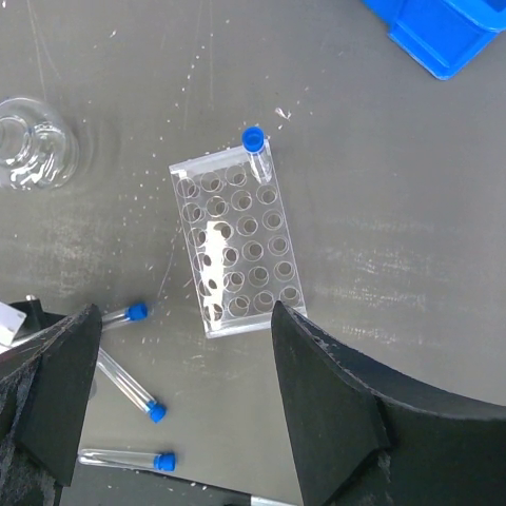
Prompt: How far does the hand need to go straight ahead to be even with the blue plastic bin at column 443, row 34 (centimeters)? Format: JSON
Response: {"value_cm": 19.4}

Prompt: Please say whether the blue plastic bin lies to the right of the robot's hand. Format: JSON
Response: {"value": true}

